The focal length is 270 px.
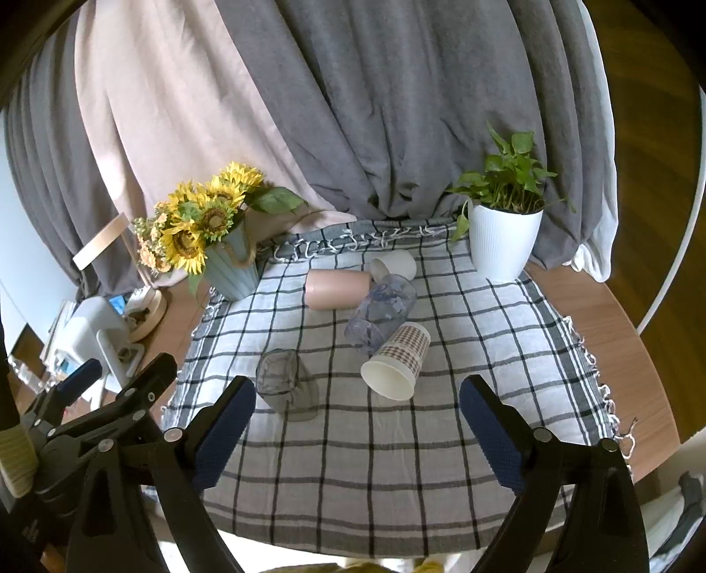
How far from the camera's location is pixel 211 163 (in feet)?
1.614

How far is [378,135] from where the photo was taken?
18.07 inches

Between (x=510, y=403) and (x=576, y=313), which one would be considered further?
(x=576, y=313)

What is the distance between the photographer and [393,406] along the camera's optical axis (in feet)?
1.110

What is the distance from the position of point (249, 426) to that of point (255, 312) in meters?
0.244

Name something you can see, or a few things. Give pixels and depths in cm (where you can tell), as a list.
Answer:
- white potted plant (502, 238): 39.0 cm
- checked band (397, 361)
- checked cloth (463, 485): 24.4 cm
- grey glass tumbler (286, 384)
- pink cup (337, 287): 45.1 cm
- white cup (394, 265): 45.6 cm

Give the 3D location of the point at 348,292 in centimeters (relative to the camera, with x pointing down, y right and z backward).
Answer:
(-1.7, -1.3, -45.2)

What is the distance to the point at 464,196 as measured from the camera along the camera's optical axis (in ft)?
1.837

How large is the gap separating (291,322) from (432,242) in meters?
0.348

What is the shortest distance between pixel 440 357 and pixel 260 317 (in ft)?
1.109

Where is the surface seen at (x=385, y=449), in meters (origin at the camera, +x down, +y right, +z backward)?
(0.181, 0.037, -0.298)

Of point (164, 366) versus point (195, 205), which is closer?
point (164, 366)

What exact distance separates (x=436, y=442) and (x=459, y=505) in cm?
8.9

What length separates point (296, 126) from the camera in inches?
17.41

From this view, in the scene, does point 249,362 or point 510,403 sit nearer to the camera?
point 510,403

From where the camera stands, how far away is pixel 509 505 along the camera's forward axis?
0.684 ft

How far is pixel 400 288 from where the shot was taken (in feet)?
1.327

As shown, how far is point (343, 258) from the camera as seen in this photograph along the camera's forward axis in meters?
0.590
